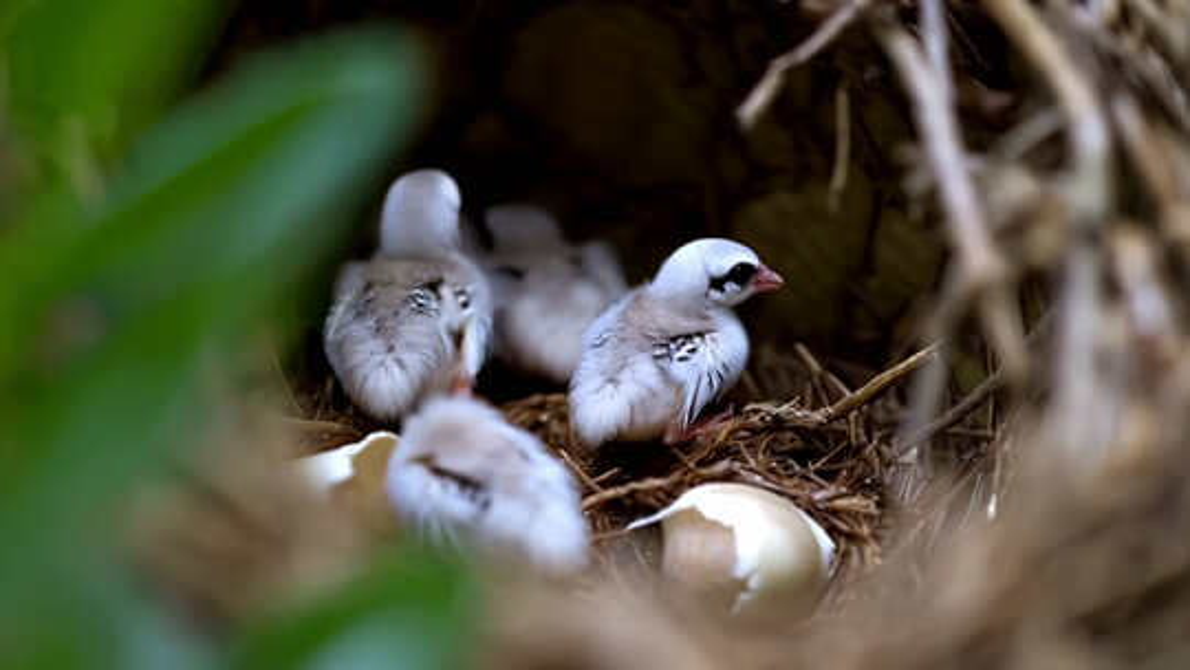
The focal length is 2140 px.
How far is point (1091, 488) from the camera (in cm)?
35.5
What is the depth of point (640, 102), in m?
0.627
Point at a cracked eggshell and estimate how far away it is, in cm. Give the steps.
Pixel: (743, 547)
Endpoints: (633, 523), (829, 571)
Apparent size = √((829 − 633)² + (571 − 523)²) = 202 px
Real size ≈ 4.3 cm
Depth = focal length × real size ÷ apparent size = 2140 × 4.3 ÷ 202 = 45.6 cm
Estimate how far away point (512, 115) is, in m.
0.658
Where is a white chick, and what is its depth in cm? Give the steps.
Pixel: (410, 305)
Endpoints: (386, 419), (437, 170)
Apparent size = √((437 − 386)² + (419 − 170)²) = 254 px
Real size ≈ 6.4 cm
Depth = focal length × real size ÷ apparent size = 2140 × 6.4 ÷ 254 = 53.9 cm
